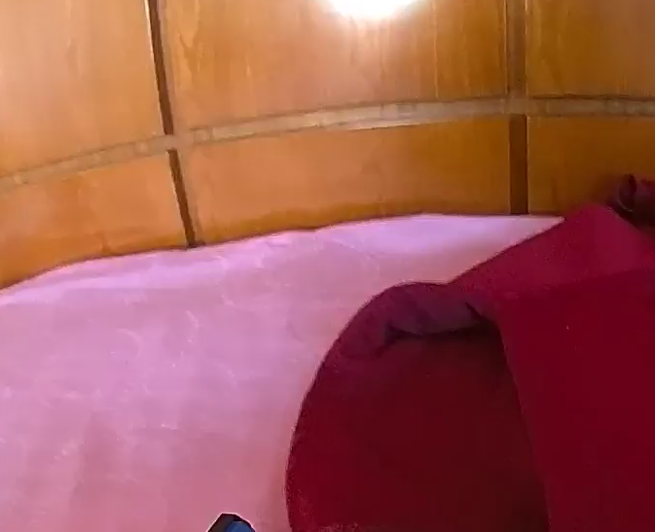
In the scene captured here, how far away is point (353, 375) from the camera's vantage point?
1.184 feet

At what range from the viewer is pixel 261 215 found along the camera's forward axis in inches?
25.28

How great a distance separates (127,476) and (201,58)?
422 mm

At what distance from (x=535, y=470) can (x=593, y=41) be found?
0.435 m

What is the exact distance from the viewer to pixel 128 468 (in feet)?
1.080

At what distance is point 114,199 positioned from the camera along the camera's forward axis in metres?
0.664

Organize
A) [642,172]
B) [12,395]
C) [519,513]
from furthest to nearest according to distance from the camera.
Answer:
[642,172]
[12,395]
[519,513]

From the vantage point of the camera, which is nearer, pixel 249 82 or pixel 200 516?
pixel 200 516

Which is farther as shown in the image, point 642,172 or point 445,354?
point 642,172

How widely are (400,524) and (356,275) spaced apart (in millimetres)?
299

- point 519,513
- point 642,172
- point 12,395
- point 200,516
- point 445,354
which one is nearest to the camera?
point 519,513

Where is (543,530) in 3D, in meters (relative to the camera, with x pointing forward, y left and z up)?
(0.225, -0.088, -0.112)

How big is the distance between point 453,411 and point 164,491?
16.6 cm

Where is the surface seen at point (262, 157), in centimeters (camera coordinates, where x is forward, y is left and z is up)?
(61.9, 7.1, 11.2)

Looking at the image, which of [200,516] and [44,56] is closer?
[200,516]

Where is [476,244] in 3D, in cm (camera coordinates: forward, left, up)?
(55.2, -13.8, 2.1)

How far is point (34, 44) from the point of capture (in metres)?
0.609

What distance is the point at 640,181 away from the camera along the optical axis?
513 millimetres

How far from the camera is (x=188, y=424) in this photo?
360 millimetres

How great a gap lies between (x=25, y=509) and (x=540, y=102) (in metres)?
0.541

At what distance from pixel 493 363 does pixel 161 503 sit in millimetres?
210

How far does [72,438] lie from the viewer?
36.8 centimetres

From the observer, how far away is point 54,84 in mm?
623
